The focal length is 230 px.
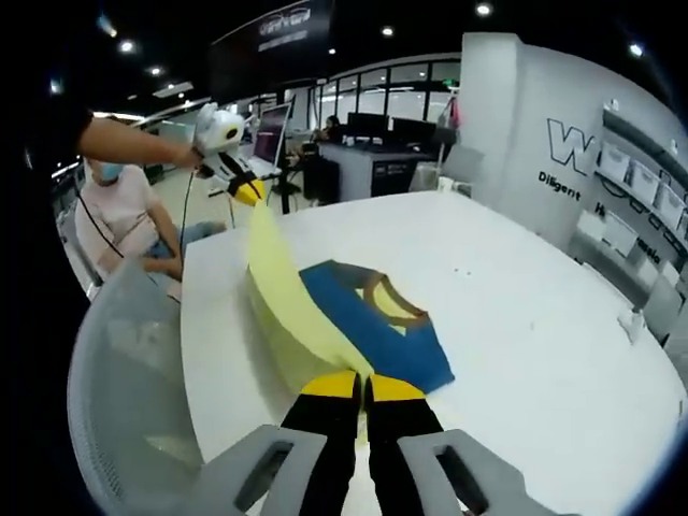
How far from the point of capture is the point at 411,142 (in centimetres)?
266.9

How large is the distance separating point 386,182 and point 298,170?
244.4 cm

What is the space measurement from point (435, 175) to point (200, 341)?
8.144 ft

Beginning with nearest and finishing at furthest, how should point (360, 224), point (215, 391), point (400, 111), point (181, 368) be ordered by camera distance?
1. point (215, 391)
2. point (181, 368)
3. point (360, 224)
4. point (400, 111)

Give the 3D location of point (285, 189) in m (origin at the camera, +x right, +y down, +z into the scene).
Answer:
(-0.310, -0.346, 0.917)

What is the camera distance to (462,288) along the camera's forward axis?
453 millimetres

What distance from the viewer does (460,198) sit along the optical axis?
98.1cm

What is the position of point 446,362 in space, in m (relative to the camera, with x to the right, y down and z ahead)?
(0.135, 0.141, 0.303)

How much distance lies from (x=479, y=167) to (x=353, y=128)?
159.0 cm

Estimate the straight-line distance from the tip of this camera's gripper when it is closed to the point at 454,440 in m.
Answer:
0.08

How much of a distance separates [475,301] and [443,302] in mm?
77

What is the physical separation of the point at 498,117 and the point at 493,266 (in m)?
2.19

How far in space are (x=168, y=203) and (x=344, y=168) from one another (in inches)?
135.19

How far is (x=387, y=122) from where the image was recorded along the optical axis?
2.57 meters

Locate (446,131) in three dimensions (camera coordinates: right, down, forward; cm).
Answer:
(100.5, -153.4, 206.2)

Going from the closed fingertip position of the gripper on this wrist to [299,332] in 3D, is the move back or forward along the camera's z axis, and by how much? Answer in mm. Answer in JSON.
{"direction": "forward", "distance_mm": 23}

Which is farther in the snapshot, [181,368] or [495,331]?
[495,331]

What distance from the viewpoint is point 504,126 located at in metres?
1.61

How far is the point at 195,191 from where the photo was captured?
136.15 inches

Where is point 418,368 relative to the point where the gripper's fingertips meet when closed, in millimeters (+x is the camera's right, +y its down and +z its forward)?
(77, 85, 166)

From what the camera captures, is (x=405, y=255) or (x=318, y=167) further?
(x=318, y=167)

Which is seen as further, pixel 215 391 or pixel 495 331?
pixel 495 331

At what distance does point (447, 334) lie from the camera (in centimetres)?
35.3

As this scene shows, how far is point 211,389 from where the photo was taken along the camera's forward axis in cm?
24.3

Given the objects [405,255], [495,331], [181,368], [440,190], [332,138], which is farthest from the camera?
[332,138]

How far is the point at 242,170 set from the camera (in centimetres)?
32.0

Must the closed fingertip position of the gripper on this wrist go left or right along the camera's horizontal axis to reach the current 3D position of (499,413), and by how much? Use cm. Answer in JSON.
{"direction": "right", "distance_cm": 19.5}
